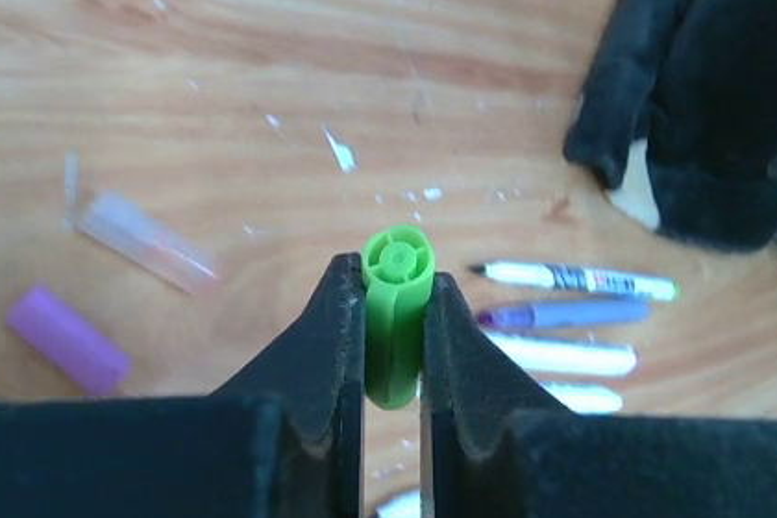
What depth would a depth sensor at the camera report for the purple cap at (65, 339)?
177 millimetres
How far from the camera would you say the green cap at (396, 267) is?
118 millimetres
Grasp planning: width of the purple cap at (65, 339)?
13 millimetres
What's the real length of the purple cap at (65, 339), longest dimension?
32 millimetres
